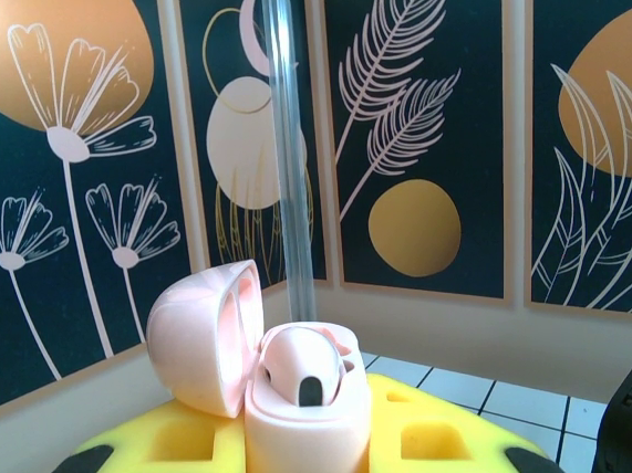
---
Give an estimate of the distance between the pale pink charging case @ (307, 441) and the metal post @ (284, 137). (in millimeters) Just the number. 868
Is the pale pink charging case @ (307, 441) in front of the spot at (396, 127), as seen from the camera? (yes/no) Yes.
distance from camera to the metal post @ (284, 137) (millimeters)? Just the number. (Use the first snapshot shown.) 893
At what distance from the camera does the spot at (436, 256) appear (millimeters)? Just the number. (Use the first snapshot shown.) 791
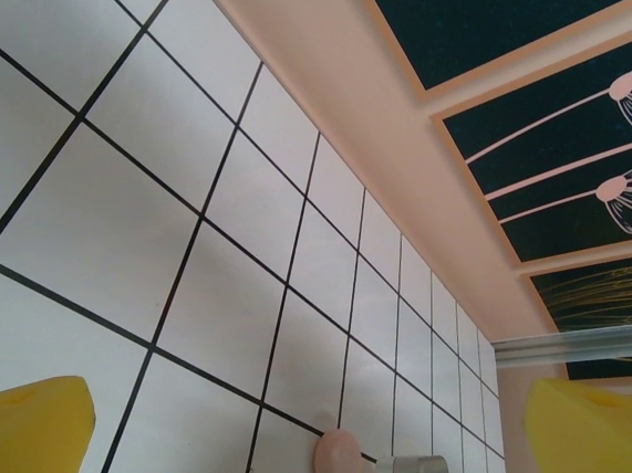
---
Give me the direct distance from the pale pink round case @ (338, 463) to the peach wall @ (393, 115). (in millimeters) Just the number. 360
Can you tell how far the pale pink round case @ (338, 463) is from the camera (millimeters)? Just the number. 336
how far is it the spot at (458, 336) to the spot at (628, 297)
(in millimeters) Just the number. 285
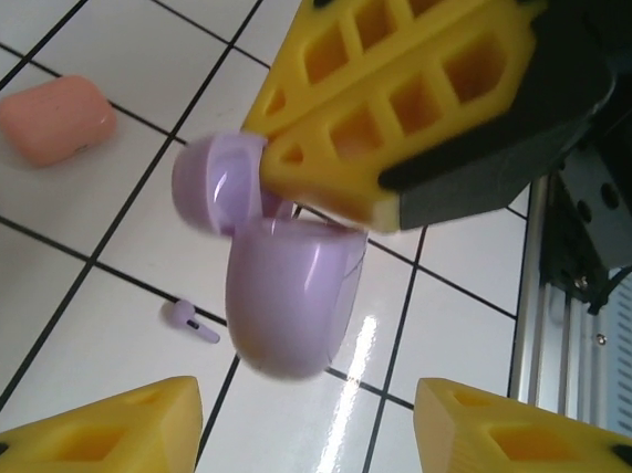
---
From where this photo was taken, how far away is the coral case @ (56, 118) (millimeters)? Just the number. 244
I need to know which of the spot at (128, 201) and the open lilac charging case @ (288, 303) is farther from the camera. spot at (128, 201)
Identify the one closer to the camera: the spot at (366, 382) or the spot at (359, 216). spot at (359, 216)
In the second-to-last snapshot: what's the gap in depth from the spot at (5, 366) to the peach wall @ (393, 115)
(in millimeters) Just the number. 310
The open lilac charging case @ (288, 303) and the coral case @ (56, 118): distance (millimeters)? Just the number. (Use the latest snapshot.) 239
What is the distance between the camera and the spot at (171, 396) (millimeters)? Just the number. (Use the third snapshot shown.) 77
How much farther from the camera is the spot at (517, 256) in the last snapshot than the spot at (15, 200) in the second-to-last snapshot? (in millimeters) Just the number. 171
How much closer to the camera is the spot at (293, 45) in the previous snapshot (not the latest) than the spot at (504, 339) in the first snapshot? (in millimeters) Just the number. 300
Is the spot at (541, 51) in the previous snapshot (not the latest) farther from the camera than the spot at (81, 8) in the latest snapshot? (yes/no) Yes.
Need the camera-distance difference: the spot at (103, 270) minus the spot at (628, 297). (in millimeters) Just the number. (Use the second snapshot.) -474
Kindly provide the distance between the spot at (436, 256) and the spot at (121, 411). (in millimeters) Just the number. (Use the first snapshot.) 571
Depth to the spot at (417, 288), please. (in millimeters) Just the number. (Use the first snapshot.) 821
